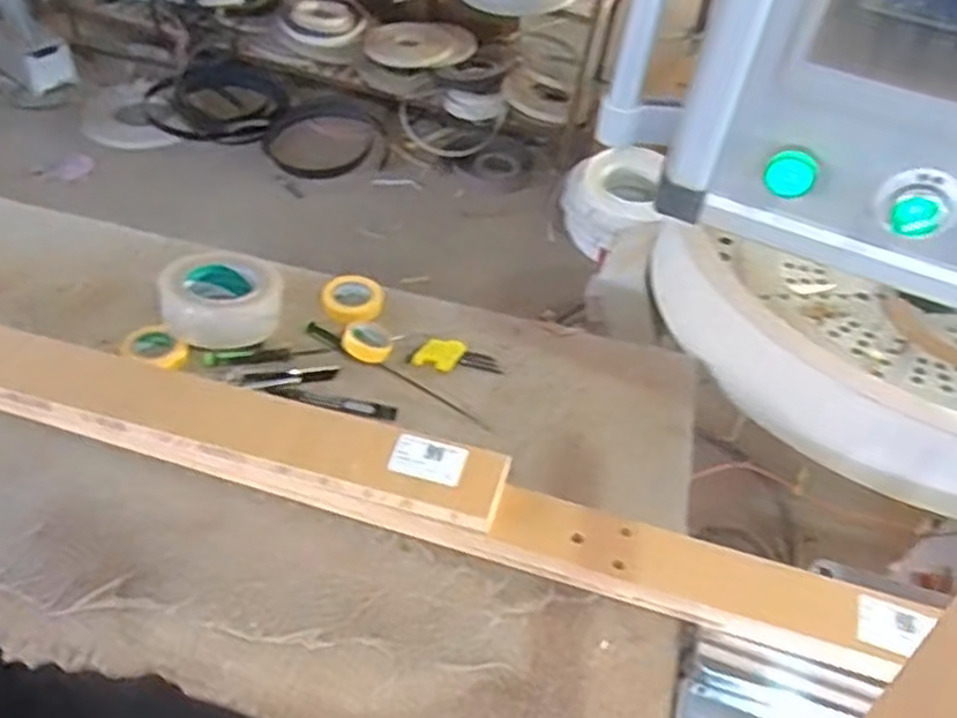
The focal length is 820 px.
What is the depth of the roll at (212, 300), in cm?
87.7
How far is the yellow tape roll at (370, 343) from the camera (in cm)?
85.6
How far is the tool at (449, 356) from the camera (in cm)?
87.7
